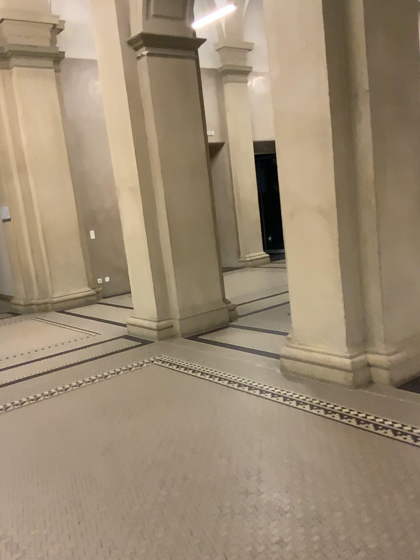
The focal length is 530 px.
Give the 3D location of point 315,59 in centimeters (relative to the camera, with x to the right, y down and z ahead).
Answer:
(74, -153, 371)

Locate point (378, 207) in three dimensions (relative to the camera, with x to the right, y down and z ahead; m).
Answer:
(1.22, -0.52, 3.85)

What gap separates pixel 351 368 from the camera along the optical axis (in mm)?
3910

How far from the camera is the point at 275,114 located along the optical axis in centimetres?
399

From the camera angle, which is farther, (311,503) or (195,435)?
(195,435)

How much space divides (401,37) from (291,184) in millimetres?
1254

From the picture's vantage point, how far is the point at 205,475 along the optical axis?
276cm

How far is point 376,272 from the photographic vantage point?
385 cm

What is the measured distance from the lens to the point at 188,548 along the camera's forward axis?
2.19m

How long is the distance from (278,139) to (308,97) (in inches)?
15.3

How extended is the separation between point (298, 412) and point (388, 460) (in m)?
0.80

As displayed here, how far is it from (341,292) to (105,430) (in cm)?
190

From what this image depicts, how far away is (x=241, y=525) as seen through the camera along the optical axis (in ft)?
7.54

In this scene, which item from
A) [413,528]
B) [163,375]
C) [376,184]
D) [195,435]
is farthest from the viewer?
[163,375]

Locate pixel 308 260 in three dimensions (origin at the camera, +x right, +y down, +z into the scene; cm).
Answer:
(75, -15, 403)

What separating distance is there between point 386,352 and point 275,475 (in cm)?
162

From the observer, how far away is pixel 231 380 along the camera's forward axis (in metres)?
4.21

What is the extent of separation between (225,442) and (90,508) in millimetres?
876

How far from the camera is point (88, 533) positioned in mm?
2375

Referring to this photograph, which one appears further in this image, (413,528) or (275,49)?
(275,49)

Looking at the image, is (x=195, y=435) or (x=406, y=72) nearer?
(x=195, y=435)

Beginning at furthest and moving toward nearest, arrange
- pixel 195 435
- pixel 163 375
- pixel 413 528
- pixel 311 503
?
pixel 163 375, pixel 195 435, pixel 311 503, pixel 413 528

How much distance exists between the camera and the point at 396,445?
9.37 ft
